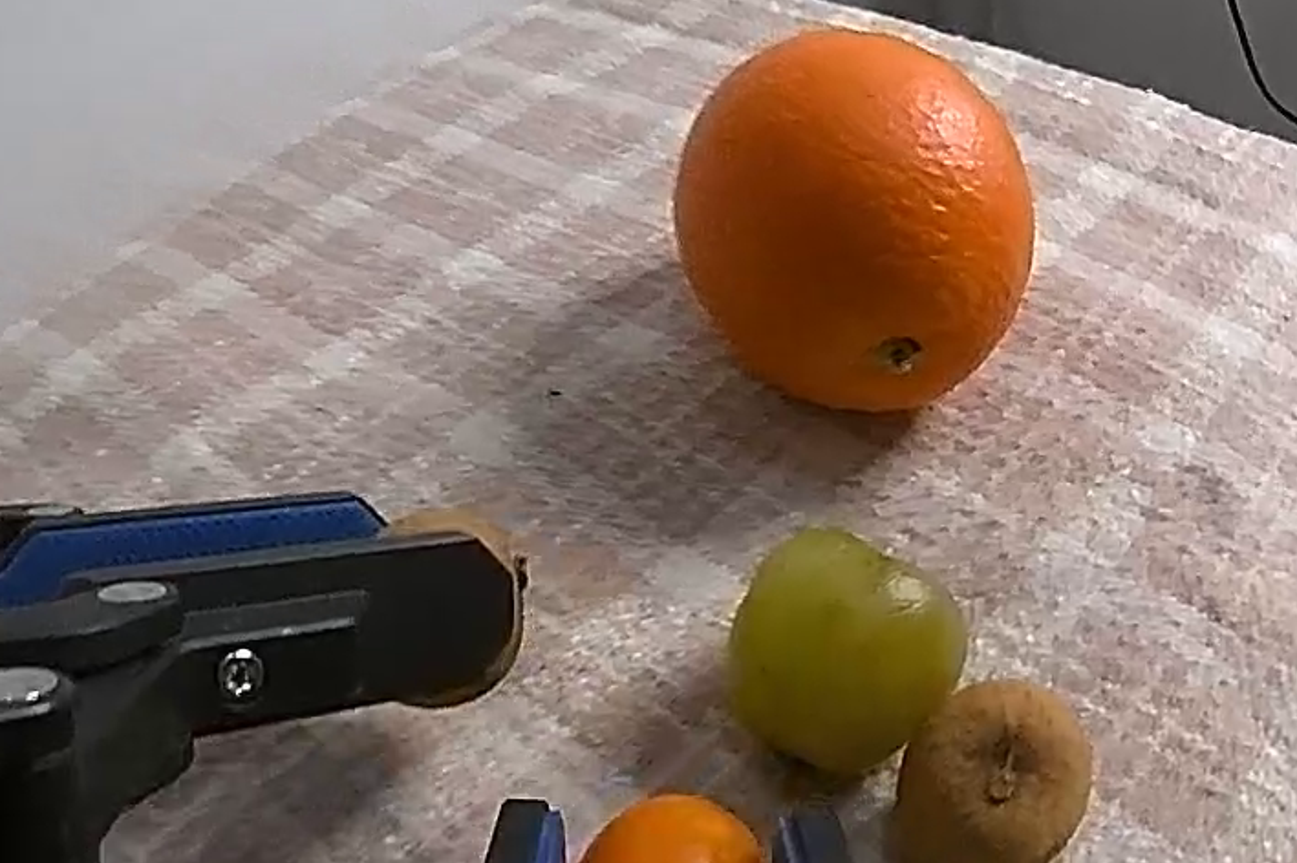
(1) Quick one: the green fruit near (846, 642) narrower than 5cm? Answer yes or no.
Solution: yes
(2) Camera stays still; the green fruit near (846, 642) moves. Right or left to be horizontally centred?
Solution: left
